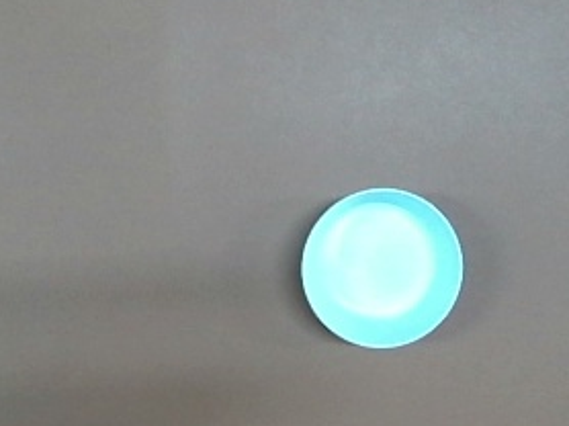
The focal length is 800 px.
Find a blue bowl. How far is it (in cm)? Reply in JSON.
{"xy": [381, 269], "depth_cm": 62.3}
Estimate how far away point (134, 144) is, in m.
0.61
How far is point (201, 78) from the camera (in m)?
0.61
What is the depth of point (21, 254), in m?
0.62
